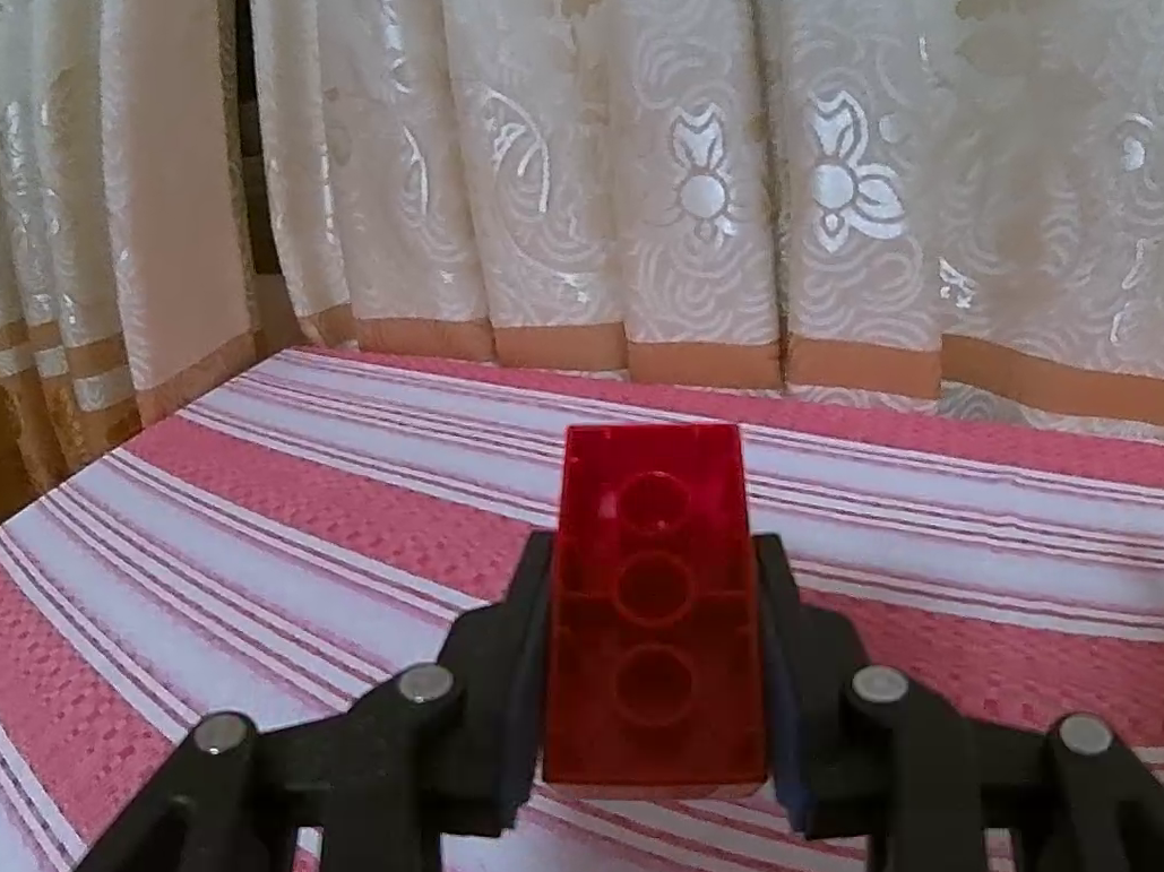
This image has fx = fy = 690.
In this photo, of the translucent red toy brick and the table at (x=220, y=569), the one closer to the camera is the translucent red toy brick.
